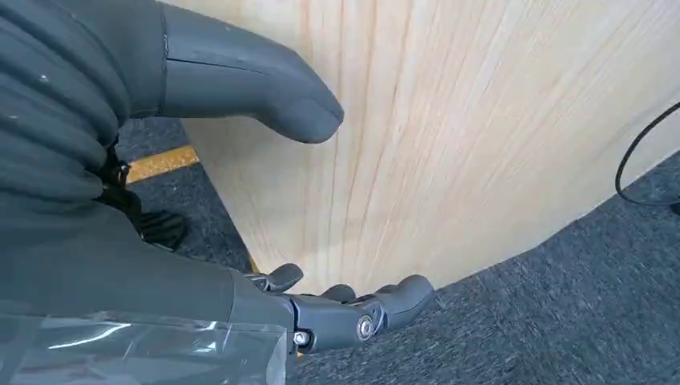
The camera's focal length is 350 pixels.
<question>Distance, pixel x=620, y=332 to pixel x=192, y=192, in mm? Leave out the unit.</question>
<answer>771</answer>
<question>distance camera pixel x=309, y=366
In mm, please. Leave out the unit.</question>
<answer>520</answer>
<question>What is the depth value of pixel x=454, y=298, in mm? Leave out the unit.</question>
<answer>561</answer>
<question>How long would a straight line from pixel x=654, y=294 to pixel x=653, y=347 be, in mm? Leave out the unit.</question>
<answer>86</answer>
